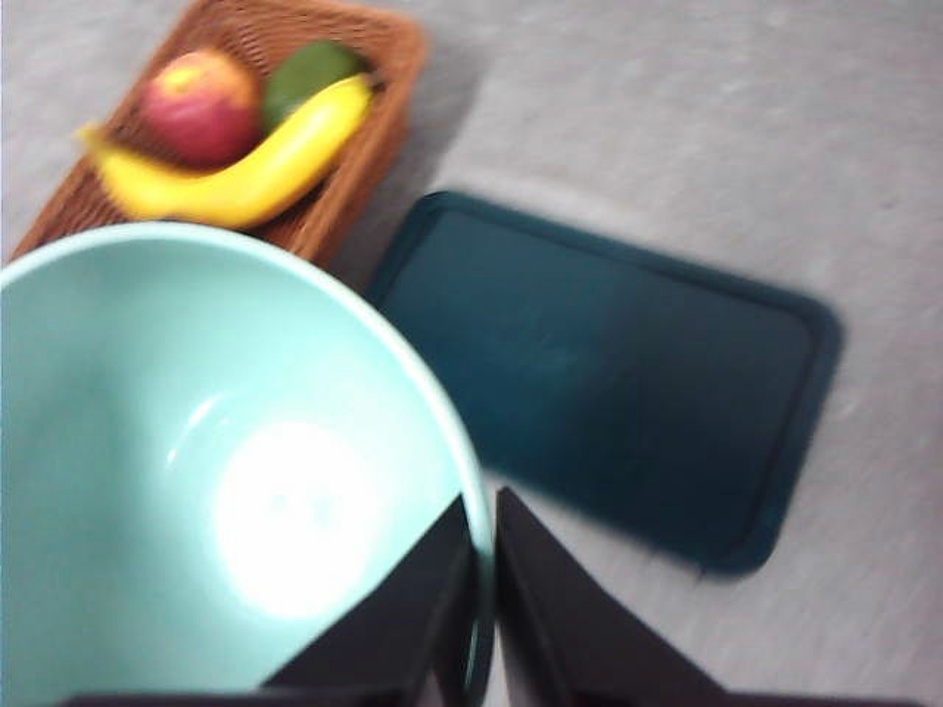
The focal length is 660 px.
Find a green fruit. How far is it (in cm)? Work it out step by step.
Location: (311, 74)
Opposite edges: (262, 105), (349, 49)
Apparent size = sqrt((349 - 262)**2 + (105 - 49)**2) = 103 px
Physical size ~ 6.5 cm
Distance from the camera = focal length * physical size / apparent size = 660 * 6.5 / 103 = 41.7 cm
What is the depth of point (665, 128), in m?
0.426
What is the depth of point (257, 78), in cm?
48.2
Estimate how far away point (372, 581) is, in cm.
16.1
